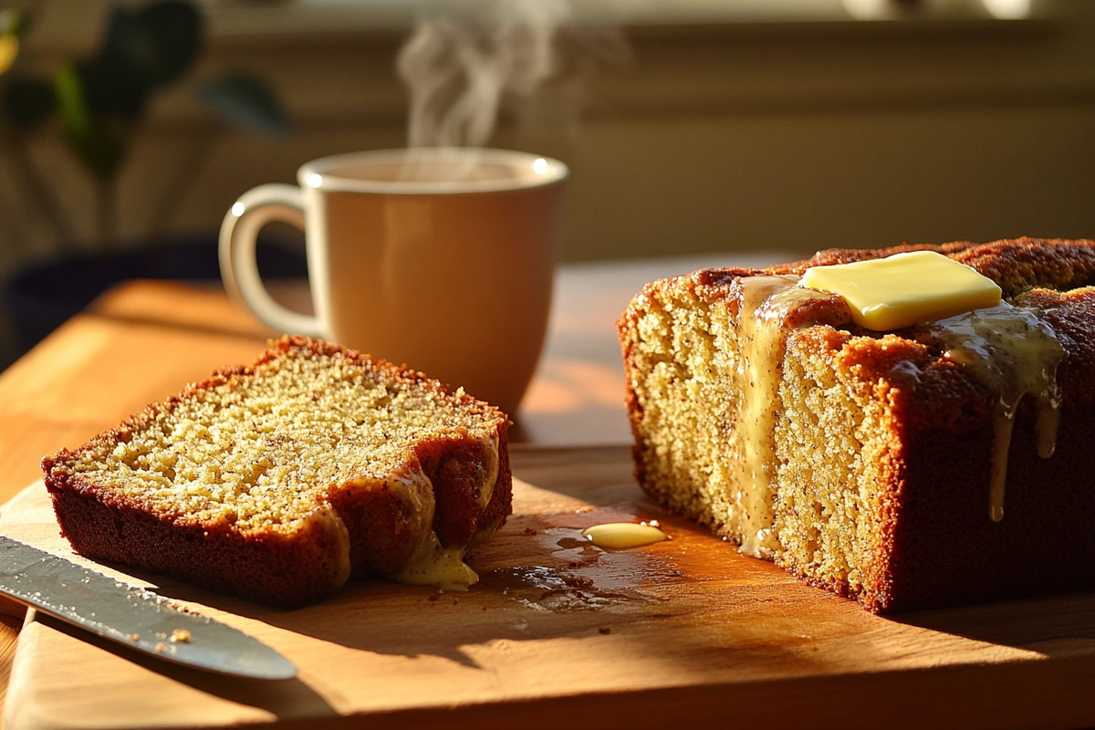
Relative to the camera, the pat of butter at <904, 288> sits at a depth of 17 inches.
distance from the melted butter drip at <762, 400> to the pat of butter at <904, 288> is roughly 2 inches
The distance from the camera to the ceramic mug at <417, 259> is 20 inches.
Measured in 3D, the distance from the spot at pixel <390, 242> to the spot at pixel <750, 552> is 6 inches.
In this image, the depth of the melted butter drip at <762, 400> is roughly 17 inches.
